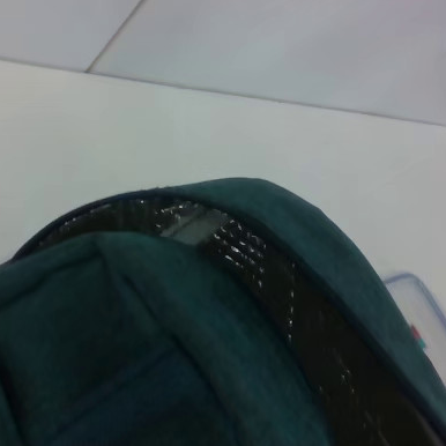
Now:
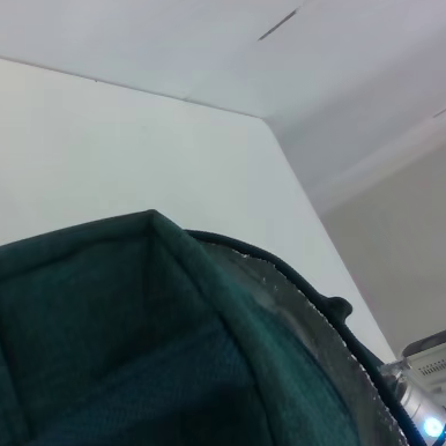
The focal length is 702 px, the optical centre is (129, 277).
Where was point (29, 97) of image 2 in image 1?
[216, 123]
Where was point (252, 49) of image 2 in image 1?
[443, 58]
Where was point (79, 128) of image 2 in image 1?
[263, 150]
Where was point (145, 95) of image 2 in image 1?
[326, 112]
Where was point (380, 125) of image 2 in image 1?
out of view
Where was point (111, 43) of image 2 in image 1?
[296, 64]
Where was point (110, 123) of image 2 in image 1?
[293, 142]
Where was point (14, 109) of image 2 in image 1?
[203, 136]
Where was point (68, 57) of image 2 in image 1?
[253, 81]
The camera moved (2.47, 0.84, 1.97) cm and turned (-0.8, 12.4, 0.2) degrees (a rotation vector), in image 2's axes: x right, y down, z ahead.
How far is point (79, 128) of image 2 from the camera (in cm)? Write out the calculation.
In image 1: (263, 150)
Lens distortion: small
With the camera's turn undone = (263, 150) rotated by (0.8, -12.4, -0.2) degrees = (109, 142)
Disparity in x = 109 - 79 = 30 px
Pixels from centre = 109 - 129 = -20 px
Depth = (focal length * move right - pixels from centre * move ahead) / disparity = (702 * 2.47 - (-20) * 1.97) / 30 = (1733.94 - (-39.4)) / 30 = 1773.34 / 30 = 59.1 cm
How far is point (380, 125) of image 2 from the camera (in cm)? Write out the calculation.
In image 1: out of view, so can't triangulate
Estimated depth ≈ 116.7 cm
